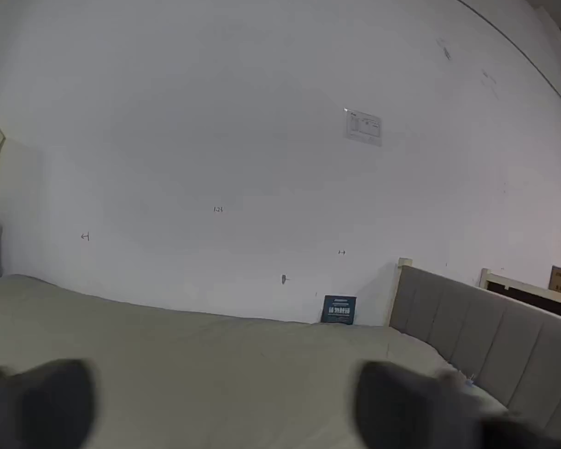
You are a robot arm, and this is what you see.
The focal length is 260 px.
(1) How far does the camera sit from point (x=301, y=45) in m?
Solution: 1.192 m
(2) Which is closer to where the photo was taken from, point (x=418, y=128) or point (x=44, y=225)?
Solution: point (x=44, y=225)
(3) What is the distance between the camera and point (x=213, y=52) in m?
Solution: 1.105 m
(4) Please determine how far apart point (x=440, y=201) and point (x=418, y=128) are. (Unit: m)
Solution: 0.424 m
(5) Say how far point (x=44, y=225) is from point (x=213, y=52). (Unit: m)
Solution: 1.238 m
